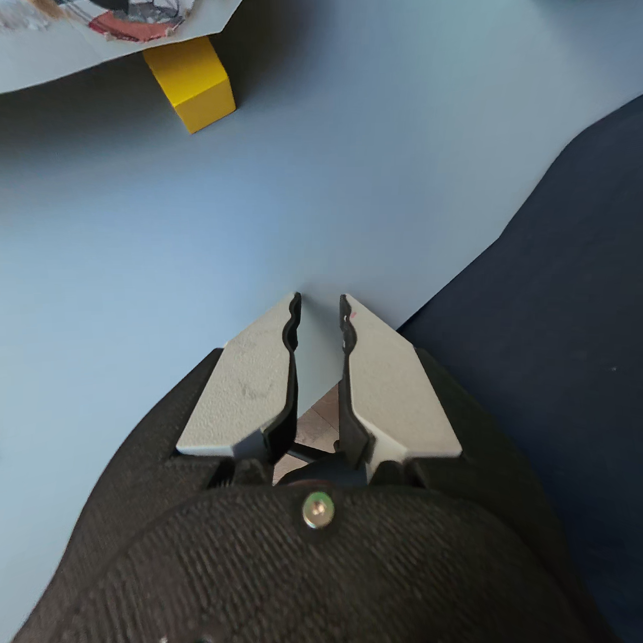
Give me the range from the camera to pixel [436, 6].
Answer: Roughly 13.5 cm.
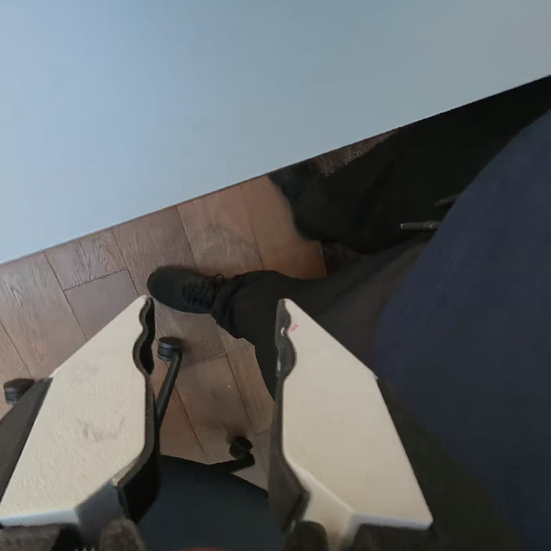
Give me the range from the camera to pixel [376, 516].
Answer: Roughly 6.0 cm.
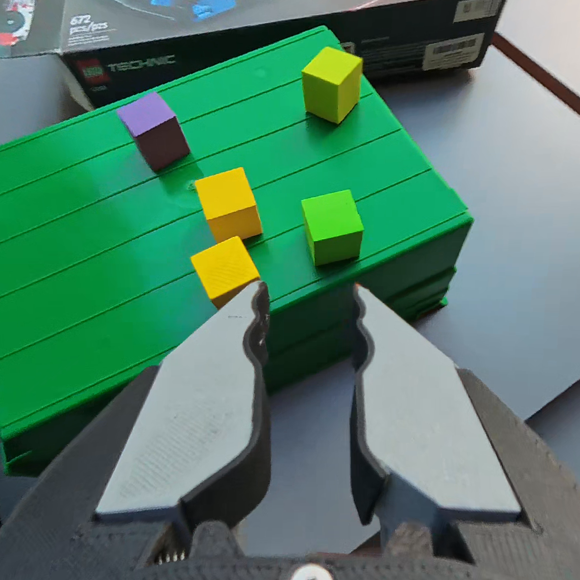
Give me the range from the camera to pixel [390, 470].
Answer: Roughly 6.5 cm.
